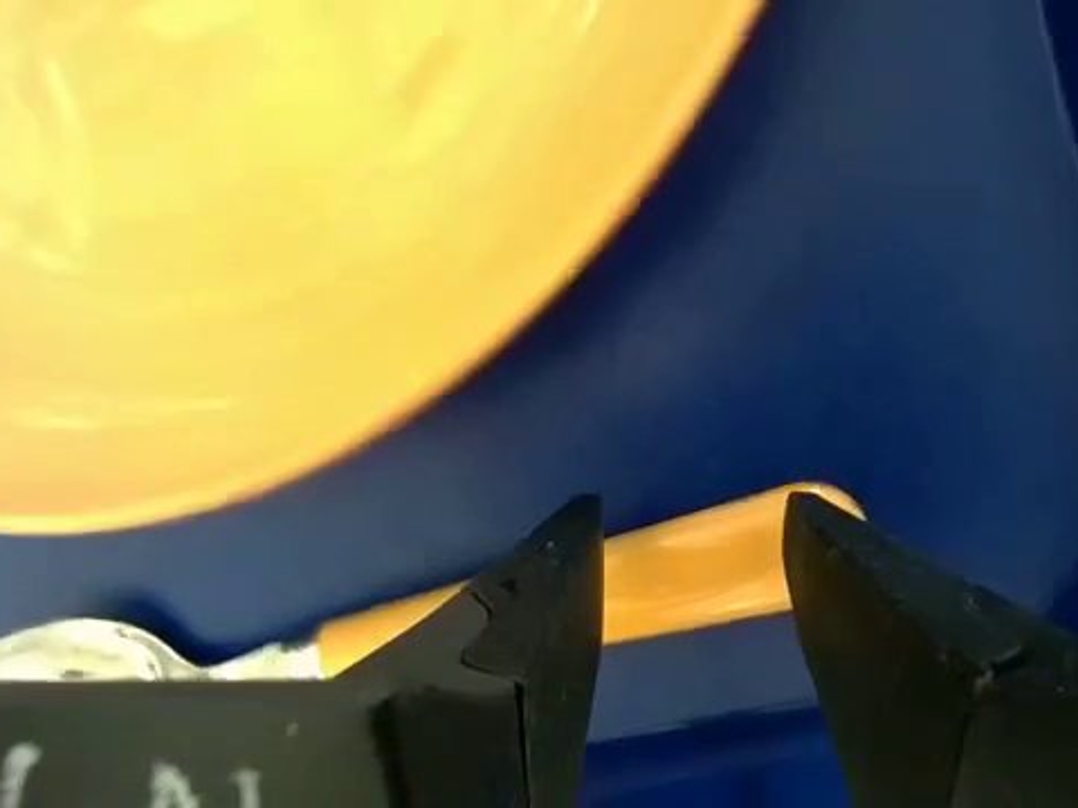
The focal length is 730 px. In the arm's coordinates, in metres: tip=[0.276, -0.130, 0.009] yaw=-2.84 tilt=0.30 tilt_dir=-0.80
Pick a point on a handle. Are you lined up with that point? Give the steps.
Handle: at (695, 575)
Where the gripper would land: (703, 498)
Error right in the image: about -0.002 m
Error up in the image: about -0.014 m
Image right, in the arm's axes = (cos(yaw), sin(yaw)) = (cos(-2.84), sin(-2.84)) = (-0.955, -0.297)
Image up, in the arm's axes = (-sin(yaw), cos(yaw)) = (0.297, -0.955)
Move = error right * image right + error up * image up = -0.002 * (-0.955, -0.297) + (-0.014) * (0.297, -0.955) = (-0.002, 0.014) m
Goal = tip + move = (0.276, -0.130) + (-0.002, 0.014) = (0.274, -0.116) m
Distance to move = sqrt((-0.002)^2 + 0.014^2) = 0.014 m
Lined up (within 0.02 m)? 0.014 < 0.02, so yes
